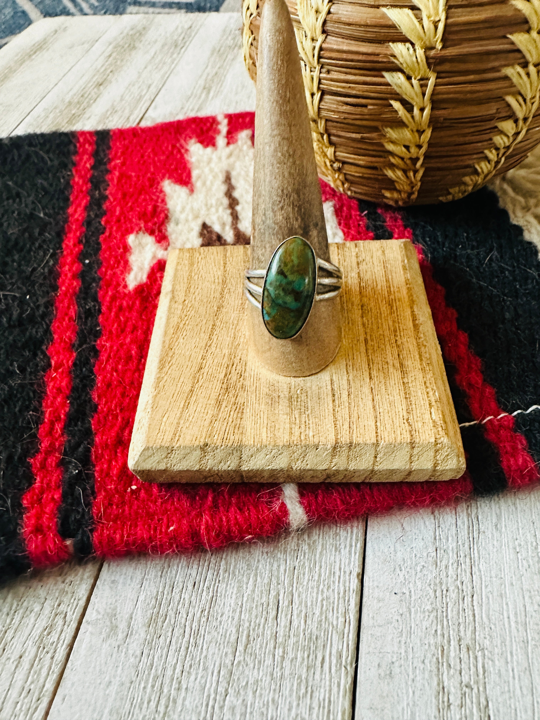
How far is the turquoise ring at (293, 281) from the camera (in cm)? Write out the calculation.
Endpoints: (267, 331), (335, 265)
True size ≈ 2.0 cm
Size in pixels = √((335 - 267)² + (331 - 265)²) = 95 px
Focal length ≈ 620 px
Depth = focal length × true size / size in pixels = 620 × 2.0 / 95 = 13.1 cm
